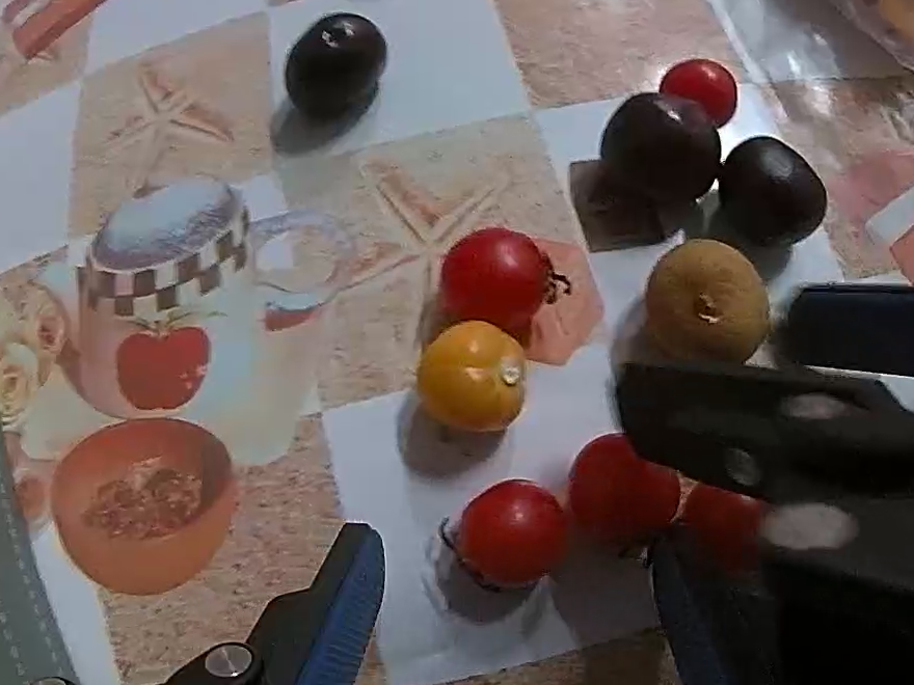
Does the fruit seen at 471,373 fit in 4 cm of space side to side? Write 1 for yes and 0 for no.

1

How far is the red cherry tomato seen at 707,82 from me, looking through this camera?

~13.9 cm

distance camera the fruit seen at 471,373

~11.7 cm

